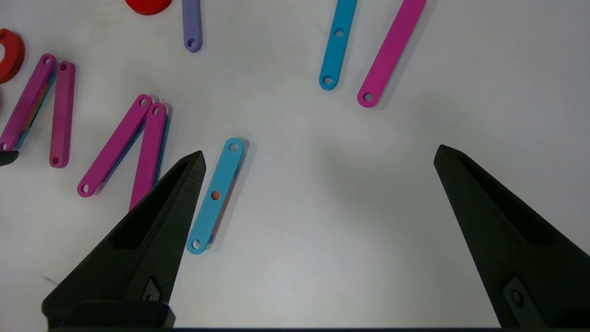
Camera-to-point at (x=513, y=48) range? It's about 27.4 centimetres away.
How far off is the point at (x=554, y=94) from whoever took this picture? It's 26.3 centimetres away.
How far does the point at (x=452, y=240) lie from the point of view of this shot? Close to 26.1 centimetres.
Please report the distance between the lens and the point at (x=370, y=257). Estimated at 27.0 centimetres.
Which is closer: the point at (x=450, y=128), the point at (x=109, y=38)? That's the point at (x=450, y=128).
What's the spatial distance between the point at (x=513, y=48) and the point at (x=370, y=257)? About 23.3 centimetres.
